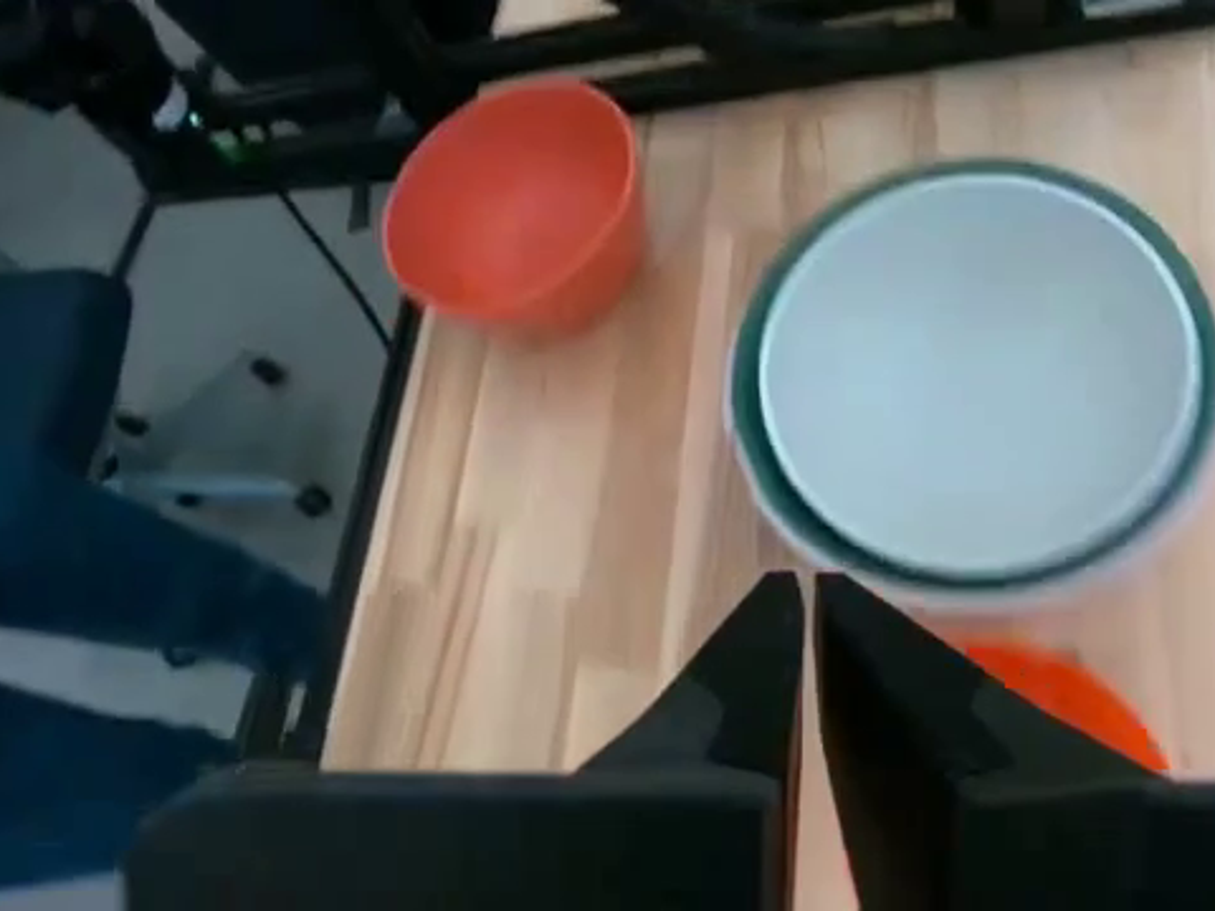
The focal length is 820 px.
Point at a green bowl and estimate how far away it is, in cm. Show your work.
Pixel: (978, 593)
Opposite edges: (745, 468), (1205, 296)
Size in the image = √((1205 − 745)² + (468 − 296)²) = 491 px
Actual size ≈ 17.2 cm
Distance = focal length × actual size ÷ size in the image = 820 × 17.2 ÷ 491 = 28.7 cm
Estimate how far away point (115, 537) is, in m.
0.89
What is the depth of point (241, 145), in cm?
61.3
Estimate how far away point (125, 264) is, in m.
2.19
